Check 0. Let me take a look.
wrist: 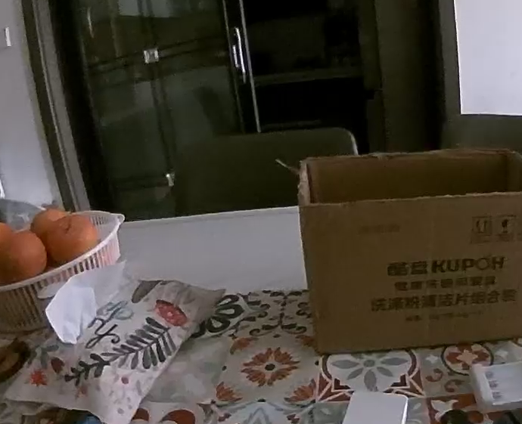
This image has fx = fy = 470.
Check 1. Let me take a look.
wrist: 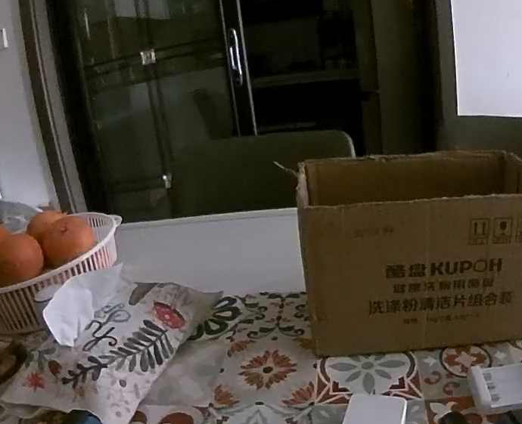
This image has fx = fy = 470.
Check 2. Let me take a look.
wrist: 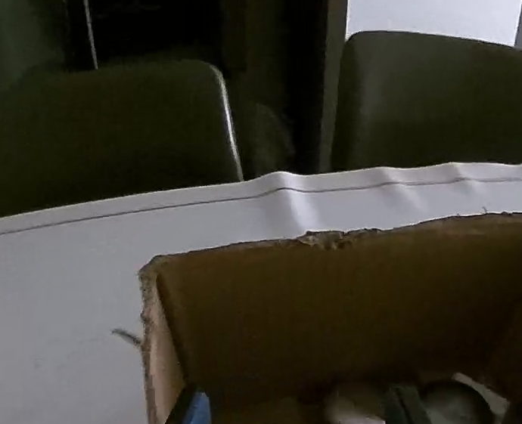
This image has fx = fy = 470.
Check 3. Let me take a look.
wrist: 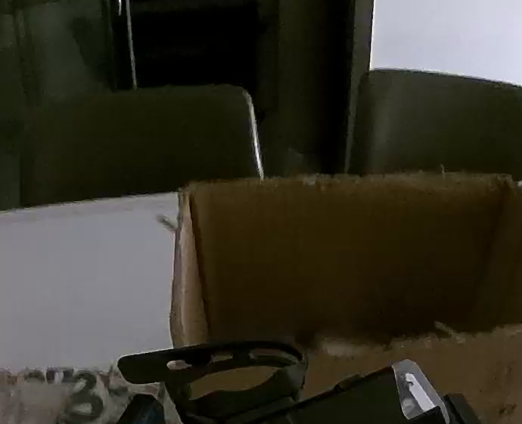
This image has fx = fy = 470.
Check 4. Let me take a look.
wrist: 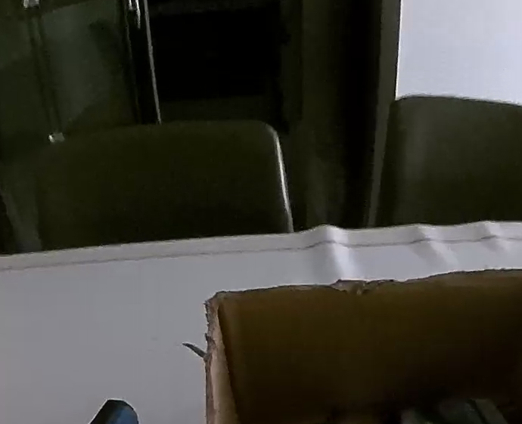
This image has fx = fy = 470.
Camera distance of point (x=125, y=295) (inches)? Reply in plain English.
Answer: Estimated at 19.8in.
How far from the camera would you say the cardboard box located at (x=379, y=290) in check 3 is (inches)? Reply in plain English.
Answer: It's 13.3in away.
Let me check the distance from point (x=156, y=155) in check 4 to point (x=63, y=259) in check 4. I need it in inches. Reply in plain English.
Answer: Best guess: 7.3in.
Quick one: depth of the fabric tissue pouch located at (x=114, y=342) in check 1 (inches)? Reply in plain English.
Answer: 15.1in, roughly.
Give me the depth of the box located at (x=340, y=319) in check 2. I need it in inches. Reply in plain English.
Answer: Somewhere near 9.6in.
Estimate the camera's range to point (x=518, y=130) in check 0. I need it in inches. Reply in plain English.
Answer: Estimated at 34.7in.
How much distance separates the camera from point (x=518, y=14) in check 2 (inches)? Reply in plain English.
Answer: Maybe 49.5in.
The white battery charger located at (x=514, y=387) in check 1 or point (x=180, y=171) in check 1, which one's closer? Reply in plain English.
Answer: the white battery charger located at (x=514, y=387) in check 1
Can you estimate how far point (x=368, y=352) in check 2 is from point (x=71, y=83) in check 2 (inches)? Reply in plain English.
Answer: About 18.3in apart.
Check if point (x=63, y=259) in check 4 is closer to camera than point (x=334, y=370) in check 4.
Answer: No.
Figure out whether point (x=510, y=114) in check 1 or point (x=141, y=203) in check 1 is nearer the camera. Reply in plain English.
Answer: Should be point (x=510, y=114) in check 1.
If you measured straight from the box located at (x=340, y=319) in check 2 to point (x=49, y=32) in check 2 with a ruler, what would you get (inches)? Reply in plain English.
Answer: They're about 51.9in apart.
